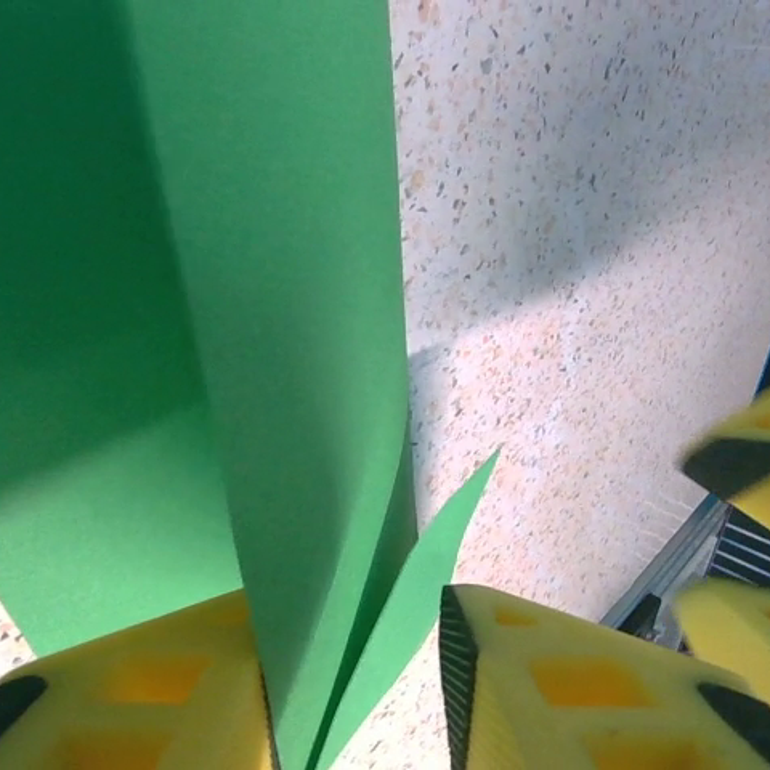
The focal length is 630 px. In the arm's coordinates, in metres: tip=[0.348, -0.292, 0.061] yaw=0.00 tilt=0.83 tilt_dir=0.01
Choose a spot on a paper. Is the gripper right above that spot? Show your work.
Paper: at (283, 321)
Going straight down, the gripper lands at: (202, 492)
Error right in the image ≈ 0.018 m
Error up in the image ≈ 0.031 m
Image right, in the arm's axes = (cos(yaw), sin(yaw)) = (cos(0.00), sin(0.00)) = (1.000, 0.000)
Image up, in the arm's axes = (-sin(yaw), cos(yaw)) = (0.000, 1.000)
Move = error right * image right + error up * image up = 0.018 * (1.000, 0.000) + 0.031 * (0.000, 1.000) = (0.018, 0.031) m
Target = tip + move = (0.348, -0.292) + (0.018, 0.031) = (0.366, -0.261) m
Length of the move = sqrt(0.018^2 + 0.031^2) = 0.036 m
Lined up (within 0.02 m)? 0.036 >= 0.02, so no
